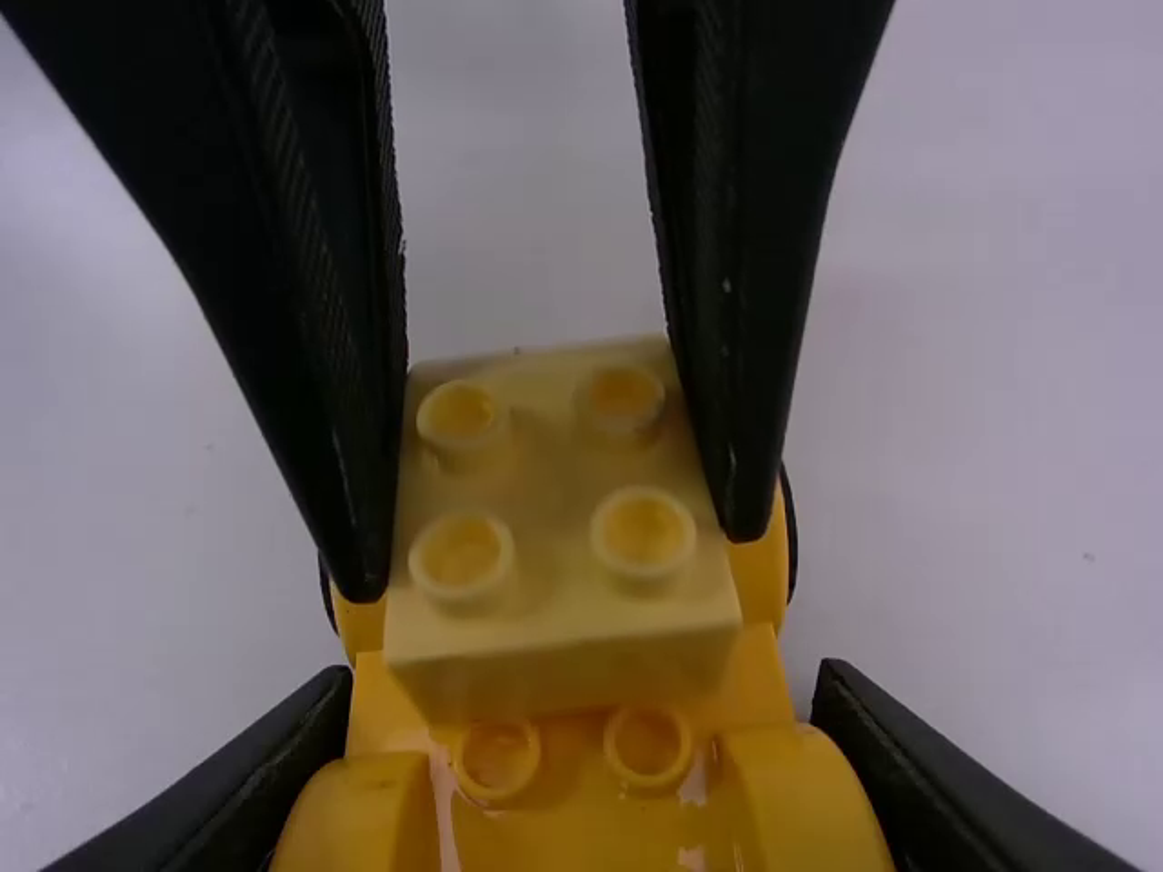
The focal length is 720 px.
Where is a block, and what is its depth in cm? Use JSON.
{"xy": [558, 582], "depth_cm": 7.1}
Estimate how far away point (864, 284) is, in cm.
14.8
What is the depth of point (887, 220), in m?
0.16
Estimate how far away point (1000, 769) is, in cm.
9.4
